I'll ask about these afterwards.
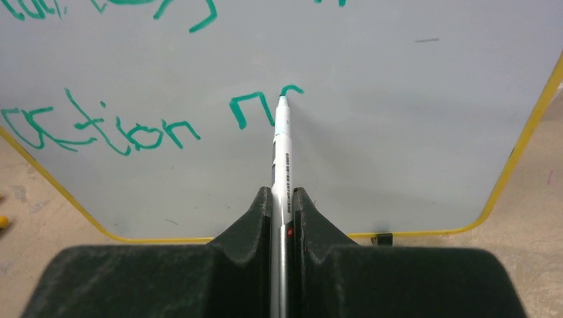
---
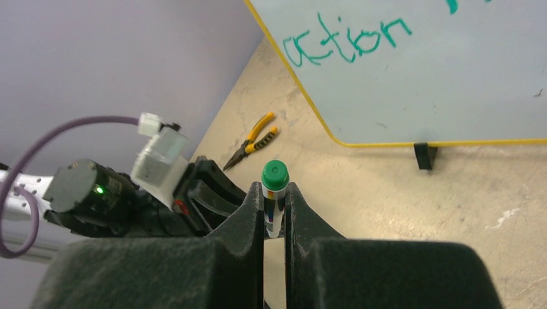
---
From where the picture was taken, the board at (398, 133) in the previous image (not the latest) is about 17.4 centimetres away.
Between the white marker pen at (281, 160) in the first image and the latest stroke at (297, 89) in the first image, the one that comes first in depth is the white marker pen.
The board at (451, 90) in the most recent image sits 23.5 centimetres from the camera.
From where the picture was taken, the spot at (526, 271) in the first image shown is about 24.2 centimetres away.
